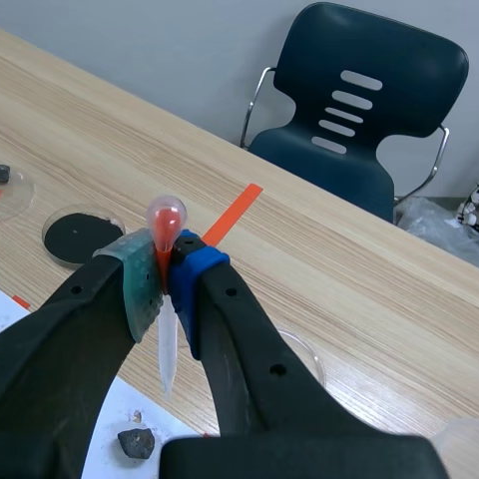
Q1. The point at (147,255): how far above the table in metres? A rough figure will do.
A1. 0.26m

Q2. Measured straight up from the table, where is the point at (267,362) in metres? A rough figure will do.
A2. 0.29m

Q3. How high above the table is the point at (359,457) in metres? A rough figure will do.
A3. 0.30m

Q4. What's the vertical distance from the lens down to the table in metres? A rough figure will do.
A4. 0.35m

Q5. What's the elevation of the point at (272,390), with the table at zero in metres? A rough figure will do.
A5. 0.29m

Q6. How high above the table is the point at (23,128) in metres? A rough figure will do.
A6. 0.00m

